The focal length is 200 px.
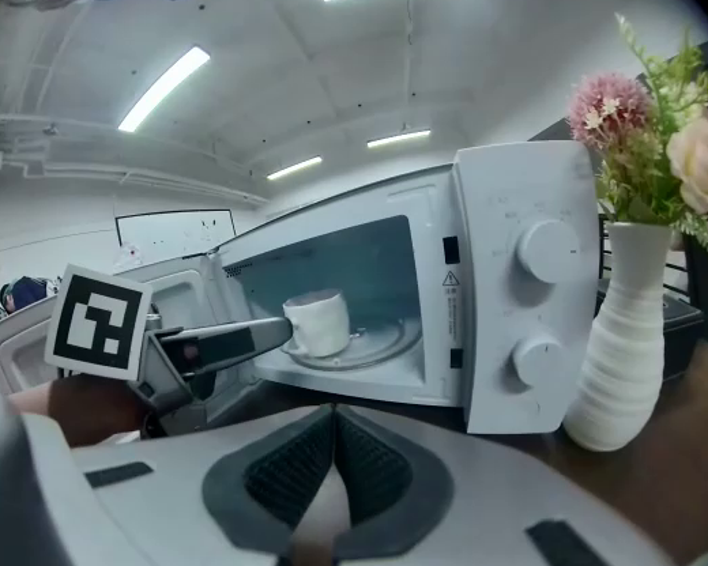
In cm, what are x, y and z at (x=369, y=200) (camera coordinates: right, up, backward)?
(1.5, 7.5, -18.2)

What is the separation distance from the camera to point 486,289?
0.134 meters

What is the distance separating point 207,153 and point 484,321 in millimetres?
4216

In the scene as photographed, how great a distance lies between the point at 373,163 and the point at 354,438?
16.945 ft

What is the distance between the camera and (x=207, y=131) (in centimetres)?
267.6

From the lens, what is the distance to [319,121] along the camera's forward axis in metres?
3.584

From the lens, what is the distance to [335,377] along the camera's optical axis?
254 mm

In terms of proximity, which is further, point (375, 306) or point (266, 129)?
point (266, 129)

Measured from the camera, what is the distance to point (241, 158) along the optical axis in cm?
393.7

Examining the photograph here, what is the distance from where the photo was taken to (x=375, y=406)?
9.37 inches

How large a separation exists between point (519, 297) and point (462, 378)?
0.348ft

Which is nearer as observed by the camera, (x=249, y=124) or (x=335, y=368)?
(x=335, y=368)

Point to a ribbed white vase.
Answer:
(625, 354)

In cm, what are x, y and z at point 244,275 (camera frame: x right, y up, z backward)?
(-18.8, 1.6, -32.6)

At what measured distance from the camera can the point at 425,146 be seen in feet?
13.515

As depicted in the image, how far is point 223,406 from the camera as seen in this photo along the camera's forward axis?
254 mm

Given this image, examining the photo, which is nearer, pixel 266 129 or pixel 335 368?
pixel 335 368

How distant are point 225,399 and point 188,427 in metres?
0.185
